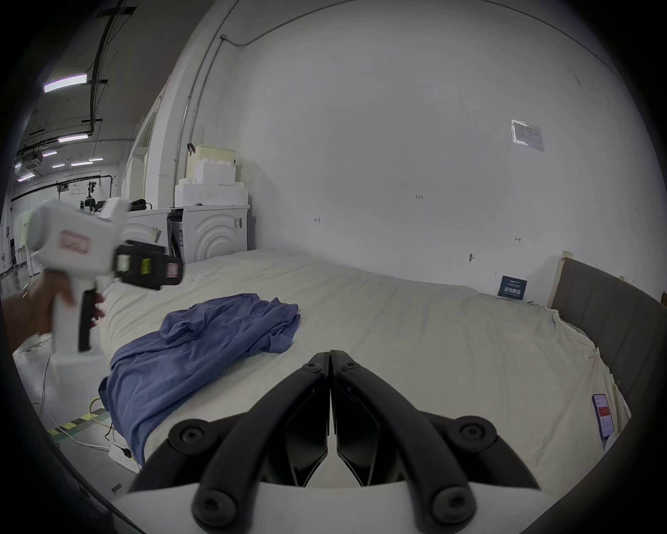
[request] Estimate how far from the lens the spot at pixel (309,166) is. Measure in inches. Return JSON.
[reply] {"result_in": 49.1}
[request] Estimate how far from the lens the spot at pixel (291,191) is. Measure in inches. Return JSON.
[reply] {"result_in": 53.4}
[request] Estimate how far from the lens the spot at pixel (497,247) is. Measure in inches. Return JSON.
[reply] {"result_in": 32.7}
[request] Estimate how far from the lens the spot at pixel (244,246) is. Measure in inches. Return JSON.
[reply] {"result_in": 58.3}
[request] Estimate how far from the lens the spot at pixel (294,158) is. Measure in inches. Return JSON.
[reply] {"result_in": 50.5}
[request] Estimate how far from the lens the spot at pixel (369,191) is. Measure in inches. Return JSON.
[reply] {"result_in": 43.6}
